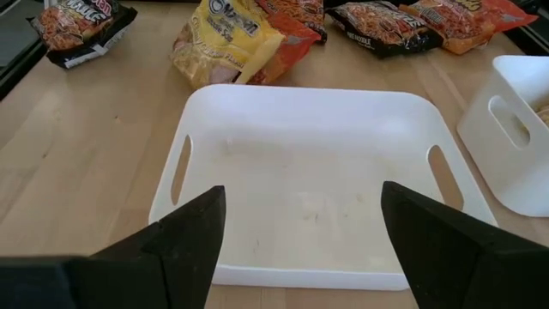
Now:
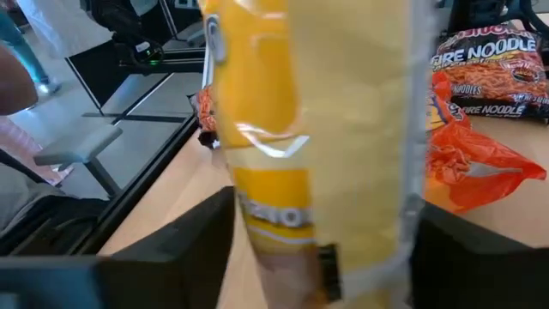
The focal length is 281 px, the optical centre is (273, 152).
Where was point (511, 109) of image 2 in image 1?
hidden
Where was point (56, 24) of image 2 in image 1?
out of view
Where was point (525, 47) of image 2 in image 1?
out of view
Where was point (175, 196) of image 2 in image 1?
[30, 109]
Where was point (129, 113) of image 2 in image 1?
out of view
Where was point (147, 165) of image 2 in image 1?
out of view
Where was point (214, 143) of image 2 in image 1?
[67, 63]
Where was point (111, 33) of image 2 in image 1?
out of view
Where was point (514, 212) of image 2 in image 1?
hidden
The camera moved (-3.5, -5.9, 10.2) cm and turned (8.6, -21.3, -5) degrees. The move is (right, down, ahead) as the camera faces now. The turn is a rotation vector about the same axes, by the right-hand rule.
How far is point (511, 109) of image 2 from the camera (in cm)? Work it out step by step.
Same point in image 1: hidden, so can't triangulate
Depth by eye: about 28.2 cm
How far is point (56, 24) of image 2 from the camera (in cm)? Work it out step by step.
Same point in image 1: out of view, so can't triangulate
Depth by eye: about 175.5 cm
